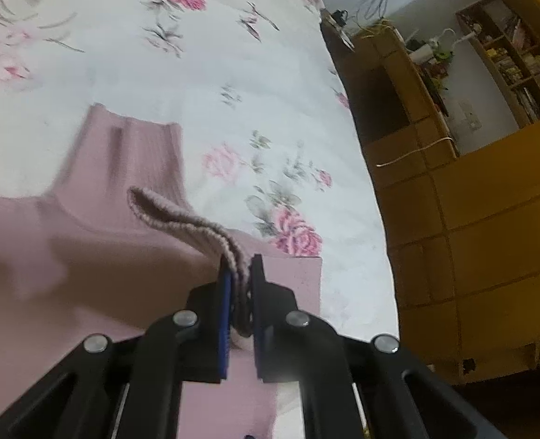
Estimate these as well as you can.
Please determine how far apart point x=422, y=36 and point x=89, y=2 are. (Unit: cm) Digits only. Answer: 226.1
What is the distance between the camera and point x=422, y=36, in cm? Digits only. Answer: 165.8
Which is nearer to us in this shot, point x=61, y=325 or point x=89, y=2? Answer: point x=61, y=325
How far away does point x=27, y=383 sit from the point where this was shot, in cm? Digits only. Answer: 17.1
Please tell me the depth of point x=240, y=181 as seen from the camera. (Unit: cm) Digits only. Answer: 45.7
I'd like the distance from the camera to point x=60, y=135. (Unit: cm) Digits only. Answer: 26.9
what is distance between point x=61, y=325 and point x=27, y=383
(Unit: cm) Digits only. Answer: 8.1
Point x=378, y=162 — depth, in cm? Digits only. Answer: 176.2
